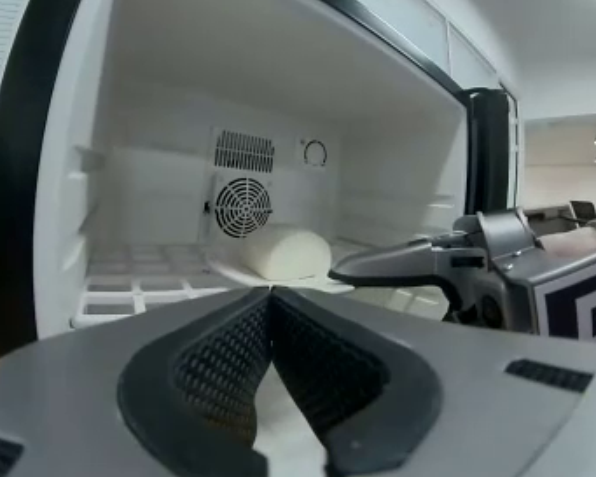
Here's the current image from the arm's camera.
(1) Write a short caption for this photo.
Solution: Robot grippers at an open fridge compartment
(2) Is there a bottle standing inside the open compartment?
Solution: No, there isn't.
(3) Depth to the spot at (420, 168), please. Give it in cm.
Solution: 31.8
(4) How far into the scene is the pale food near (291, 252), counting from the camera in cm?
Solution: 21.0
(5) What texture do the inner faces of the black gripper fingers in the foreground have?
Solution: They have a fine, mesh-like grid texture.
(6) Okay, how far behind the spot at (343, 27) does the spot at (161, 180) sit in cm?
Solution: 14.1
